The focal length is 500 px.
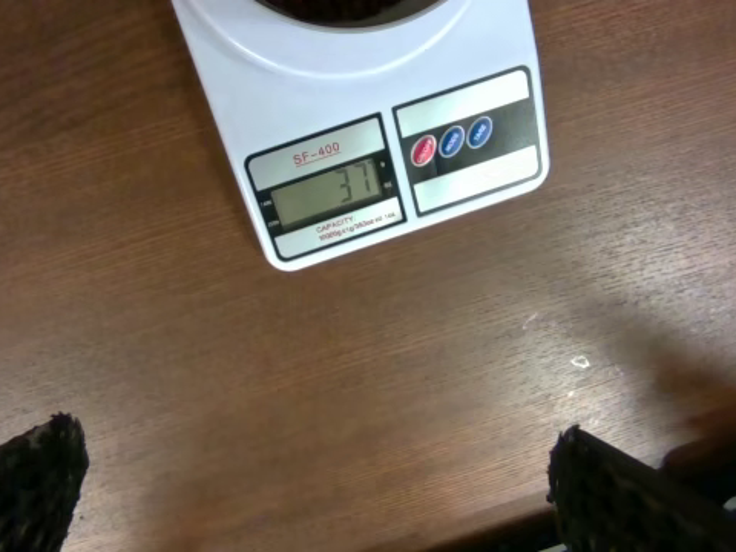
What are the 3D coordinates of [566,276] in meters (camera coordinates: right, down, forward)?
(0.114, 0.000, 0.298)

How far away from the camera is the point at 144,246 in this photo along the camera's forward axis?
25.2 cm

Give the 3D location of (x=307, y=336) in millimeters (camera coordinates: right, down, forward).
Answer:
(-35, 34, 280)

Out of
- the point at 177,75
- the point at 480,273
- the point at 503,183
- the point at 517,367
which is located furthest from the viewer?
the point at 517,367

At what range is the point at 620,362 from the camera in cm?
32.0

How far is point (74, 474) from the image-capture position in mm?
88

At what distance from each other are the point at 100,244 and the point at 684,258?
331 mm

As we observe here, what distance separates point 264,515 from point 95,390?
129mm

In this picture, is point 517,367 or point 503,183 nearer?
point 503,183

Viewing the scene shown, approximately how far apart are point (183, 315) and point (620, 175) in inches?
9.98

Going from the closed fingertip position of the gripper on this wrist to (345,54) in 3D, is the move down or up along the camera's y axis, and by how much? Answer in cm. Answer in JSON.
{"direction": "up", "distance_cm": 13.0}

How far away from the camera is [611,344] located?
1.034 feet

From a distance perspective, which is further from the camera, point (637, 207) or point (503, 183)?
point (637, 207)

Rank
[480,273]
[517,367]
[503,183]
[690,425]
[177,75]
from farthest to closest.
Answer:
[690,425] → [517,367] → [480,273] → [503,183] → [177,75]

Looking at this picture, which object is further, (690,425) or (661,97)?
(690,425)

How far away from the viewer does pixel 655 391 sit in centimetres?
33.0

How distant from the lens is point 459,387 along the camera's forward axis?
12.03 inches

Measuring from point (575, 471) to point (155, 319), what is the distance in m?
0.229

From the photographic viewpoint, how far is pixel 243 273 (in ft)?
0.869

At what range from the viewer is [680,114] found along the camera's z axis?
28.4cm

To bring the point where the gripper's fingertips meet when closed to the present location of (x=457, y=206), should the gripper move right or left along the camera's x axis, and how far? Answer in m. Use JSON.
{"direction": "right", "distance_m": 0.054}

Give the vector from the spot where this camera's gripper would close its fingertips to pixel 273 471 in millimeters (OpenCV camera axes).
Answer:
(-49, 85, 204)

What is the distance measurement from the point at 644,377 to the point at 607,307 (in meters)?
0.058

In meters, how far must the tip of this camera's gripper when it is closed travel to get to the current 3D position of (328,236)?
0.165

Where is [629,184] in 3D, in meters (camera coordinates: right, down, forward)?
(0.145, -0.051, 0.290)

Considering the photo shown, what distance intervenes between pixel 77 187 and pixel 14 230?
0.131 feet

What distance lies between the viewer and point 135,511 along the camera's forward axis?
0.290 metres
